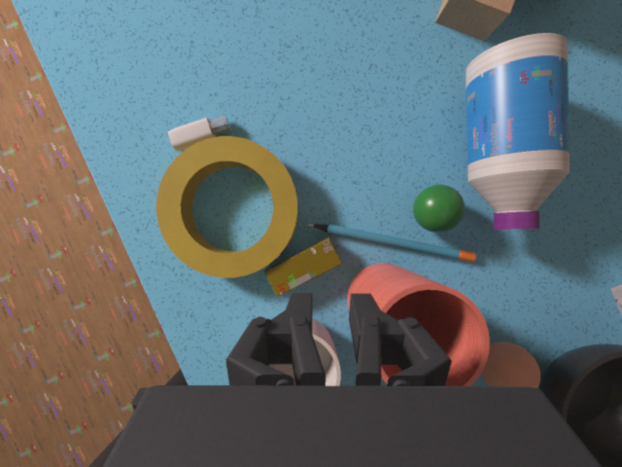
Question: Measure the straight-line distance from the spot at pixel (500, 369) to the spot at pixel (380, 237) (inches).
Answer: 5.4in

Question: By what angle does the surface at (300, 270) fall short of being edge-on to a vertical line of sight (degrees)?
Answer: 90 degrees

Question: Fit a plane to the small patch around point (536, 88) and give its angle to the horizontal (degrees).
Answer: 11 degrees

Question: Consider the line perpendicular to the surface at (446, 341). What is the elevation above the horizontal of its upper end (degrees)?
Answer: 0 degrees

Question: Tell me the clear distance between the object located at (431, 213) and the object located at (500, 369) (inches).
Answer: 4.1in

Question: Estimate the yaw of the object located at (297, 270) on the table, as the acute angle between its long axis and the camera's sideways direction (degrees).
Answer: 27 degrees

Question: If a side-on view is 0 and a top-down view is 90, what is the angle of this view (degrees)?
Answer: 89 degrees

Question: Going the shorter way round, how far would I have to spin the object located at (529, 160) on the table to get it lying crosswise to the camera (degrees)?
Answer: 88 degrees

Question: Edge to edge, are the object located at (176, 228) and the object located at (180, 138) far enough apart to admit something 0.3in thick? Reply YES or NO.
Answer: NO

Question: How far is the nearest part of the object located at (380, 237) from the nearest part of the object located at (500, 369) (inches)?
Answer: 2.8in

